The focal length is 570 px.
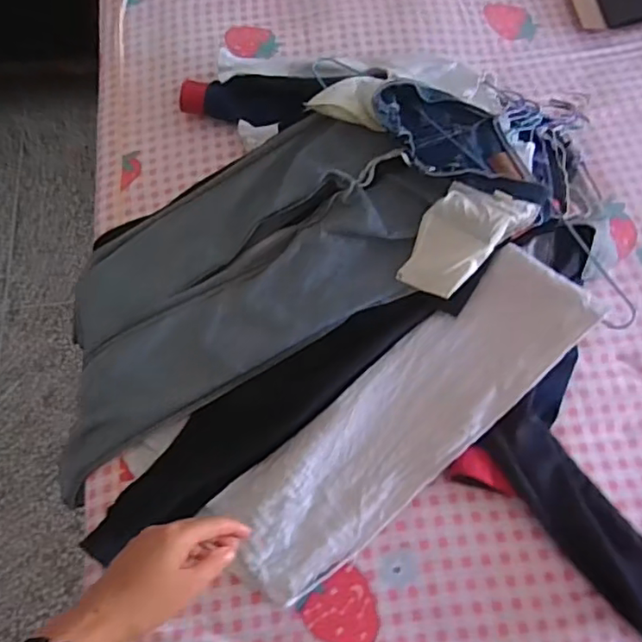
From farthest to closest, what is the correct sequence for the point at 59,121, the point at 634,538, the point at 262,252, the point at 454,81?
the point at 59,121, the point at 454,81, the point at 262,252, the point at 634,538

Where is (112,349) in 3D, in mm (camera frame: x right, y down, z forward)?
(-349, 47, 960)

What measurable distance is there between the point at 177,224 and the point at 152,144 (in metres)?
0.29

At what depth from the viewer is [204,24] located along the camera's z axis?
1362mm

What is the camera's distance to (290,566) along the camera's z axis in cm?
82.5

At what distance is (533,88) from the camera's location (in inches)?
50.19

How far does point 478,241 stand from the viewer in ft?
2.98

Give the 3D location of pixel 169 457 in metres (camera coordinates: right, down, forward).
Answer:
(-0.236, 0.213, 0.894)

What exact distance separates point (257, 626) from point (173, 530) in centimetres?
44.1

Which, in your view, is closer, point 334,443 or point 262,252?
point 334,443

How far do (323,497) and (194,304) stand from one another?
1.267ft

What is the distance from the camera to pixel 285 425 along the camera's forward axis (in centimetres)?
89.4

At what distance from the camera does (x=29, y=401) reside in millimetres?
1497

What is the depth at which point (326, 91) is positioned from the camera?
102.8cm

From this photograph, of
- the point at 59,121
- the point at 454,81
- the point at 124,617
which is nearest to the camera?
the point at 124,617

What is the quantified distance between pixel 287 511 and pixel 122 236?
61.3 cm

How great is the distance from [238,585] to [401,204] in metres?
0.65

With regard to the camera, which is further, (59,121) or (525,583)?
(59,121)

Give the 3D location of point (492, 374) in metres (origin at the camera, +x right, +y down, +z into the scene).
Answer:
(0.266, 0.084, 0.890)

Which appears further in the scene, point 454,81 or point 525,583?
point 454,81

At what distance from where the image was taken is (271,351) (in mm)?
918

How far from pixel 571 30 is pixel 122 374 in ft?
4.17

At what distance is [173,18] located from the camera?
1.37 meters
